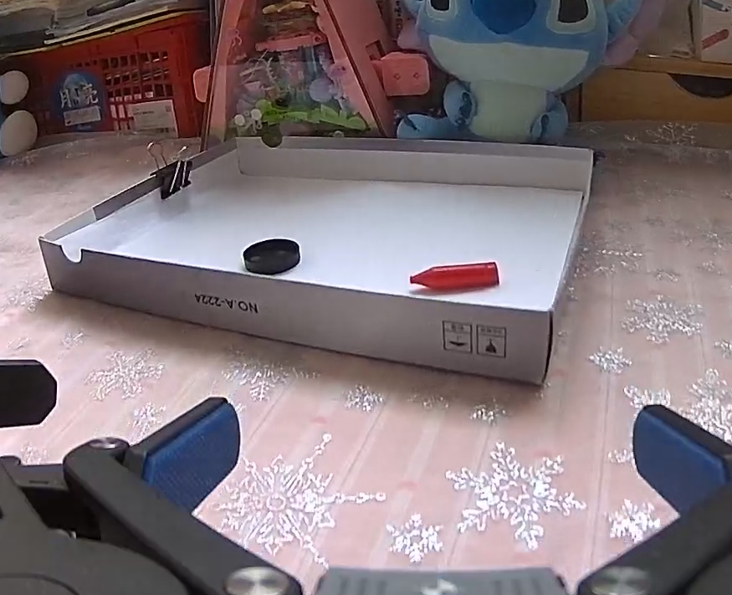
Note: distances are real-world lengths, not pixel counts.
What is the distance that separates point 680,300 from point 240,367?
222 mm

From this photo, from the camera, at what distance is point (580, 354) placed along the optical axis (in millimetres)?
267

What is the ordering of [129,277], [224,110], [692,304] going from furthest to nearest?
1. [224,110]
2. [129,277]
3. [692,304]

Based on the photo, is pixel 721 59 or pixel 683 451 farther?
pixel 721 59

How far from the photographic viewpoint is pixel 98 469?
0.081m

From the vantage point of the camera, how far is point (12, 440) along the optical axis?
9.74 inches

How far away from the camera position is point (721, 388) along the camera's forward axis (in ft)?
0.763

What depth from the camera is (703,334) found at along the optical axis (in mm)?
267

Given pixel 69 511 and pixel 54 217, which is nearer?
pixel 69 511

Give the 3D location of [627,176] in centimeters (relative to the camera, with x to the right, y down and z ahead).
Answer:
(20.2, -9.3, 44.6)

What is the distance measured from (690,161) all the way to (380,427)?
37.9cm

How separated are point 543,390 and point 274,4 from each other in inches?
15.71

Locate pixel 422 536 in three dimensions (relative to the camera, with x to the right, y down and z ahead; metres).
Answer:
(0.017, 0.079, 0.194)

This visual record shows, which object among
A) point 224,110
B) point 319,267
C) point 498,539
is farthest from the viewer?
point 224,110

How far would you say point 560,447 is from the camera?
8.70 inches

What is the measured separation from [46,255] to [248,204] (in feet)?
0.540

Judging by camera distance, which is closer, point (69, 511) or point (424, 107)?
point (69, 511)

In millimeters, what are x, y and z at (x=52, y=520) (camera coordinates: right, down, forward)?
(-48, 34, 82)

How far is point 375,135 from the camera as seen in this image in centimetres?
48.9

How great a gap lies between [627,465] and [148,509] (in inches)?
7.28

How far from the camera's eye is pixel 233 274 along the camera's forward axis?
0.942 feet

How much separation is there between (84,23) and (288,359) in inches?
21.36

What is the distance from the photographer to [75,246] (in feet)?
1.222
